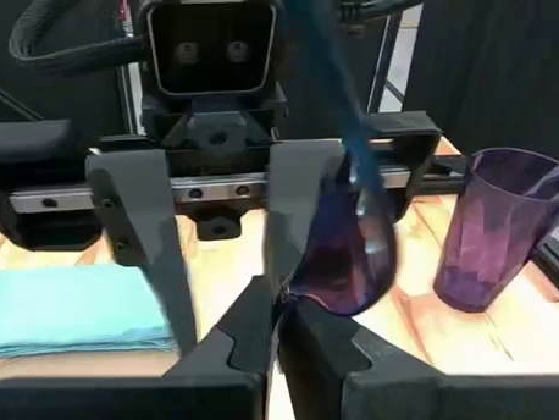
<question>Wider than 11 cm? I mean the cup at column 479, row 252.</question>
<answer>No.</answer>
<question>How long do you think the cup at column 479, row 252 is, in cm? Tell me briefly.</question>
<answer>16.8 cm.</answer>
